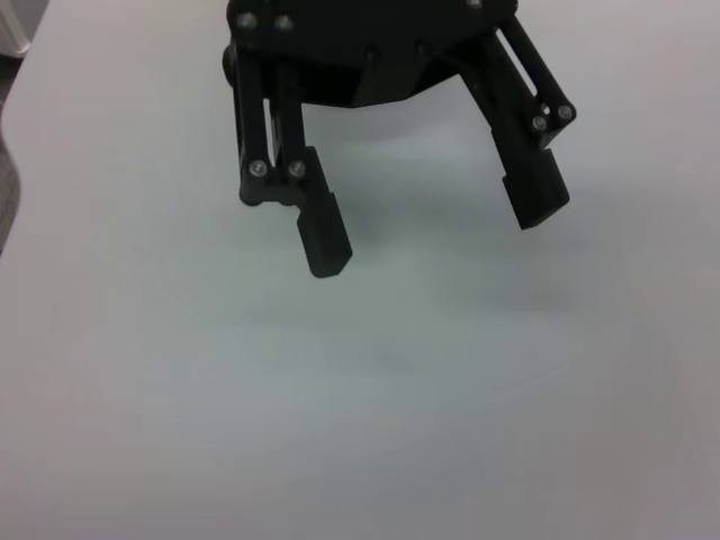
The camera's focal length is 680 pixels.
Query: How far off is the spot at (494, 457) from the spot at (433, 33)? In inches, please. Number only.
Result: 5.2
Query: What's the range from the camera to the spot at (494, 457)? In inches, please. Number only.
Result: 8.8
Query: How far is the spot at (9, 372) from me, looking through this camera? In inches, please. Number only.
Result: 9.5
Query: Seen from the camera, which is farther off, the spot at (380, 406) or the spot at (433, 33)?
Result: spot at (380, 406)
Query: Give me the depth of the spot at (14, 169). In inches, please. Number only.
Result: 11.7
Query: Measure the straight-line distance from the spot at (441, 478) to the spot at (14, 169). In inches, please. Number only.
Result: 8.7
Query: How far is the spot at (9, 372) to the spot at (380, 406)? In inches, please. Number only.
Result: 5.1
